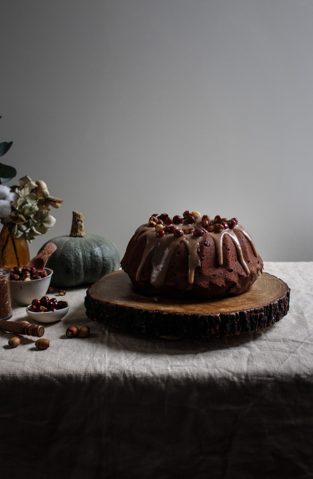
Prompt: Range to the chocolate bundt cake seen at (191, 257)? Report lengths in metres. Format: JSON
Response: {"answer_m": 0.766}

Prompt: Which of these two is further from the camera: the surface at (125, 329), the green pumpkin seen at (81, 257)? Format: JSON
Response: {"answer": "green pumpkin seen at (81, 257)"}

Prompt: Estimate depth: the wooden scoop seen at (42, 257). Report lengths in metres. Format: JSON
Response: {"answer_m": 0.930}

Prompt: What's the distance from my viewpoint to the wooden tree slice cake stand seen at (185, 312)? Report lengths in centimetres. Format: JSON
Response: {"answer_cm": 71.5}

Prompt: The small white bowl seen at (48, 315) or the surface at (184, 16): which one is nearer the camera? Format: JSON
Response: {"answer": "small white bowl seen at (48, 315)"}

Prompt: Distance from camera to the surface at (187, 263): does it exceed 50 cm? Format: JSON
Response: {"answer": true}

